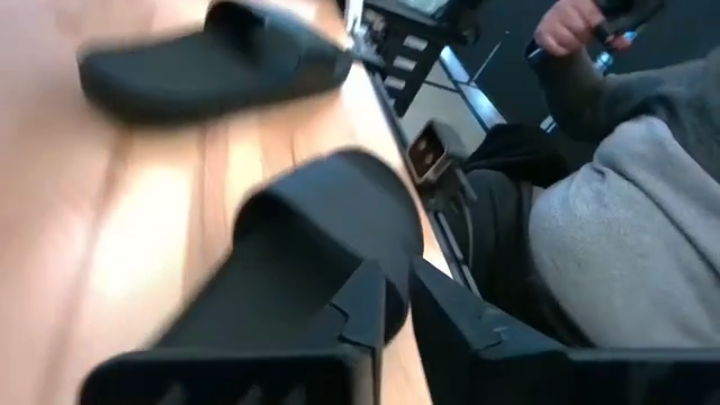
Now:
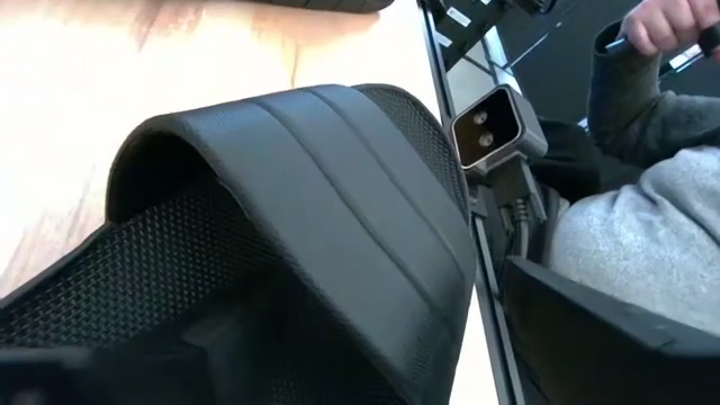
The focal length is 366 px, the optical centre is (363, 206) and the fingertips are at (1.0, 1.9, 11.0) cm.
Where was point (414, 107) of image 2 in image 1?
[371, 158]
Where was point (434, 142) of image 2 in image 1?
[387, 176]
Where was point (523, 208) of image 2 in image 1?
[460, 197]
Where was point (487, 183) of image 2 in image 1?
[438, 188]
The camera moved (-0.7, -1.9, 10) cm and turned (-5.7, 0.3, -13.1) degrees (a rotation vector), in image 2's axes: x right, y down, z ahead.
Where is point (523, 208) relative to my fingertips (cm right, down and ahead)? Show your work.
In image 1: (460, 197)
Lens distortion: small
Without the rotation = (460, 197) rotated by (5.7, -0.3, 13.1) degrees = (462, 183)
Disparity in x = 462 - 523 = -61 px
Pixels from centre = 462 - 363 = 99 px
Depth = (focal length · move right - pixels from centre · move ahead) / disparity = (366 · (-0.7) - 99 · 10) / (-61) = (-256.2 - 990) / (-61) = -1246.2 / (-61) = 20.4 cm
Right of the camera = (x - centre x) · depth / focal length = (523 - 363) · 20.4 / 366 = 8.9 cm
Down from the camera = (y - centre y) · depth / focal length = (208 - 206) · 20.4 / 366 = 0.1 cm
Offset = (right, down, depth) - fingertips = (8.9, 0.1, 20.4) - (1.0, 1.9, 11.0) = (7.9, -1.8, 9.4) cm
Between the fingers? no
